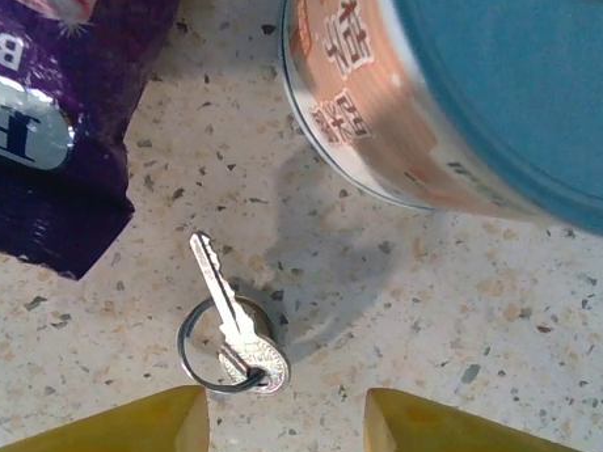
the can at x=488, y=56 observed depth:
2.1 inches.
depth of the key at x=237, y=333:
4.3 inches.
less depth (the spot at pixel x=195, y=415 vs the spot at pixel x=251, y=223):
The spot at pixel x=195, y=415.
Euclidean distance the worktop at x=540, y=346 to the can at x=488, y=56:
3.7 inches.
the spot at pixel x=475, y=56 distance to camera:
2.1 inches.
